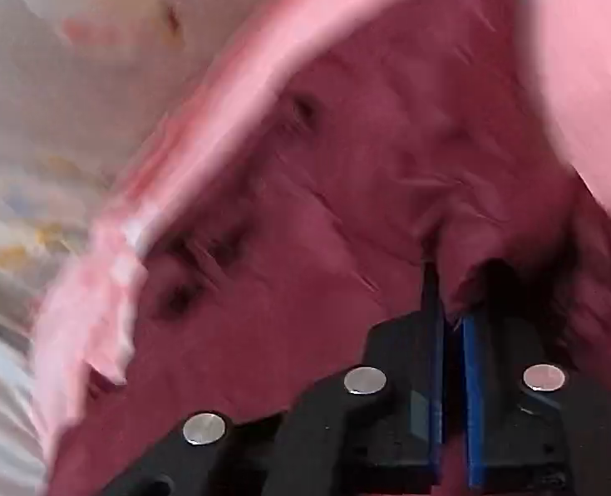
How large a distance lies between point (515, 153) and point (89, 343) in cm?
66.7

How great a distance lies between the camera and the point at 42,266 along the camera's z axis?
82.0 cm

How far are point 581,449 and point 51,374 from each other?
81.6 cm

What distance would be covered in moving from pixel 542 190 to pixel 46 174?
684 mm

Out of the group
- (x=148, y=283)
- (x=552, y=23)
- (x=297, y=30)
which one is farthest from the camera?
(x=148, y=283)

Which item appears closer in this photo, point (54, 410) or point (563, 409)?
point (563, 409)

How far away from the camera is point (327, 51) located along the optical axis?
0.917ft

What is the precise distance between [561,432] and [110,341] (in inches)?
26.11

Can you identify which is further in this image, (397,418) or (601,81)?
(601,81)

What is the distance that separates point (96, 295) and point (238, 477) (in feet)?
2.327

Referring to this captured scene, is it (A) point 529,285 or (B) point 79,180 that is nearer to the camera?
(A) point 529,285

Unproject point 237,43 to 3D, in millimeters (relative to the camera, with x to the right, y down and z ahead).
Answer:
(-76, -200, 493)

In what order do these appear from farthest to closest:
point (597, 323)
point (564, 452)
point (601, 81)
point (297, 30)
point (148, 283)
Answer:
point (148, 283)
point (297, 30)
point (601, 81)
point (597, 323)
point (564, 452)

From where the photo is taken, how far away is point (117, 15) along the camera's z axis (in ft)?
1.424

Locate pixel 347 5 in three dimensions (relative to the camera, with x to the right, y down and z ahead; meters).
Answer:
(0.024, -0.166, 0.329)

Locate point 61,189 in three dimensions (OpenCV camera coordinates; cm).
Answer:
(-35.6, -6.4, 68.1)

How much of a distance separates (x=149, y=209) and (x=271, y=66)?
1.023ft

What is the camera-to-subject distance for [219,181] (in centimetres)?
35.6

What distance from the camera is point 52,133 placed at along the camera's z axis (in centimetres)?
57.5

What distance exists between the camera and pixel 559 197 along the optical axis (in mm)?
110

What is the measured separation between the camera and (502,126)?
0.140 metres

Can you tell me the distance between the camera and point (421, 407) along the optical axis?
79 mm

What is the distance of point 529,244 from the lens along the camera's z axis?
108 mm
